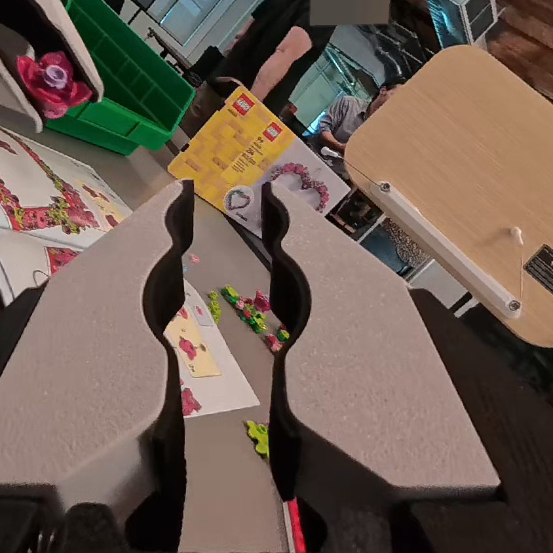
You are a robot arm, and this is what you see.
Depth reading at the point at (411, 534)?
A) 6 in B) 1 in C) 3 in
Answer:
C
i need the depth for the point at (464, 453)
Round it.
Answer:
3 in
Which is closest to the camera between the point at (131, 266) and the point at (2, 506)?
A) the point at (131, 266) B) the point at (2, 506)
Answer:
B
